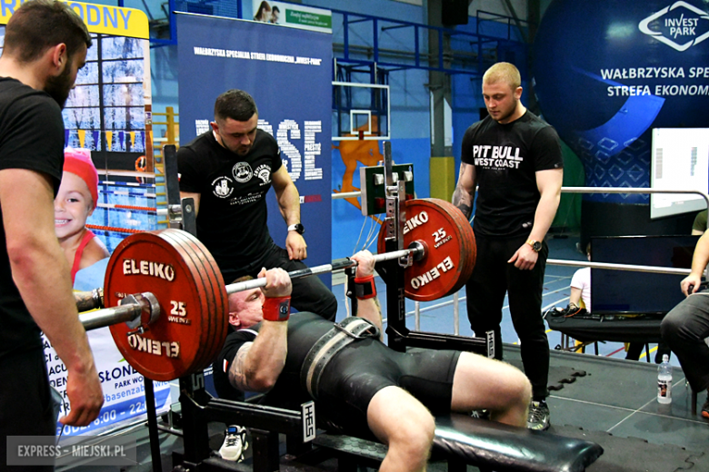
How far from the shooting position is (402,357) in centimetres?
235

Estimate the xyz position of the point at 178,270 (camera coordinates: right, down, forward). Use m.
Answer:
(-0.48, 0.09, 1.84)

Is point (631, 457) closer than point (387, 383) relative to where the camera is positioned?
No

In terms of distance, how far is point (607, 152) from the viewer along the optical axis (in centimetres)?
815

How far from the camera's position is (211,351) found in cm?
186

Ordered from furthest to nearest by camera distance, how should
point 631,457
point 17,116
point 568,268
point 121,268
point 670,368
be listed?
point 568,268, point 670,368, point 631,457, point 121,268, point 17,116

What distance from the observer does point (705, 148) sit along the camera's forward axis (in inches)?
304

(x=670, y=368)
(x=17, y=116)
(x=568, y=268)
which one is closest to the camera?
(x=17, y=116)

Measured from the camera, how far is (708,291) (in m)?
3.18

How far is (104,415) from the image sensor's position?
10.1 ft

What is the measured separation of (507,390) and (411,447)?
50cm

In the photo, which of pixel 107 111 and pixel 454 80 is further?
pixel 454 80

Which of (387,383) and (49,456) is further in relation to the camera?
(387,383)

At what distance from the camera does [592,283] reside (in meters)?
4.29

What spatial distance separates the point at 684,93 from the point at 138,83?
21.7ft

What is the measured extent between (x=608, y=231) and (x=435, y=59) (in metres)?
3.33

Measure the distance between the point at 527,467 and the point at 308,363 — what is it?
0.77 m

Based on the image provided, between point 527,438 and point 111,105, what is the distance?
7.30 ft

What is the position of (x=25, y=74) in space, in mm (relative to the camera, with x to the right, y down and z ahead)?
(-674, -331, 1391)

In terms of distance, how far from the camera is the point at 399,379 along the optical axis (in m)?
2.26

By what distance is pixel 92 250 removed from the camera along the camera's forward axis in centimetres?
299

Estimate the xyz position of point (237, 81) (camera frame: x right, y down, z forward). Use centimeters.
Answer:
(-63, -83, 365)

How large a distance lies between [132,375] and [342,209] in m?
5.14
